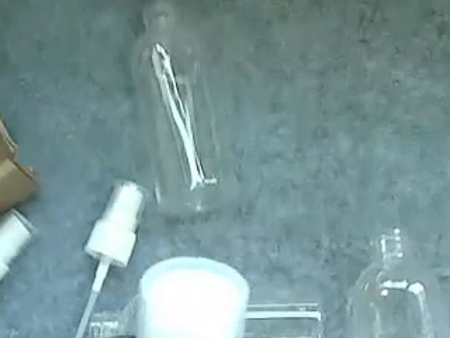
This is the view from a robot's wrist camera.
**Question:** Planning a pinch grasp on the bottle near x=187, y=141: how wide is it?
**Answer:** 39 mm

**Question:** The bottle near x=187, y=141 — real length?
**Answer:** 127 mm

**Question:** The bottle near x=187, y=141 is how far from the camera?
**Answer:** 345 mm

